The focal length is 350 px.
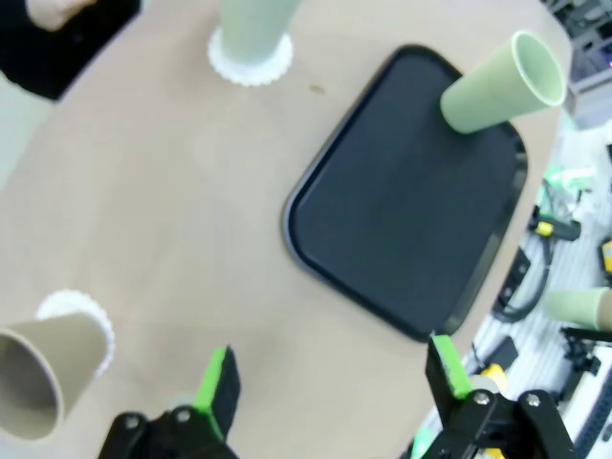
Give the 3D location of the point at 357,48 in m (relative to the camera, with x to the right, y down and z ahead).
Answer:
(0.065, -0.237, 0.397)

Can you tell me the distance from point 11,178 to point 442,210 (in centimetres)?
52.1

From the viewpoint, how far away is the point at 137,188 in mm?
332

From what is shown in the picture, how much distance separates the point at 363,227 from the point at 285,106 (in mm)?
161

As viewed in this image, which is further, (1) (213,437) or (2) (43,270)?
(2) (43,270)

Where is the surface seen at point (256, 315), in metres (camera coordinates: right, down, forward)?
(-0.051, 0.083, 0.357)

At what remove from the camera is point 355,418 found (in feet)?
1.243

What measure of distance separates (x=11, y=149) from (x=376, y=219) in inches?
56.76

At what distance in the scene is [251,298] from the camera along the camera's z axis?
356mm

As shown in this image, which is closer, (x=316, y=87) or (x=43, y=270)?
(x=43, y=270)

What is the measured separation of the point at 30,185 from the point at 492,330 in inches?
30.43

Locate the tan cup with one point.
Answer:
(43, 367)

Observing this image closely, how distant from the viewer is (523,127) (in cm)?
46.1

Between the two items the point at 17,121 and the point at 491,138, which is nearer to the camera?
the point at 491,138

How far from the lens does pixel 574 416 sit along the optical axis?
60.0cm

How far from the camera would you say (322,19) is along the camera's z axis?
0.388 m

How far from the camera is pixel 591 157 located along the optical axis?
565 mm

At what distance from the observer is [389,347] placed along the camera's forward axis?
0.392 metres
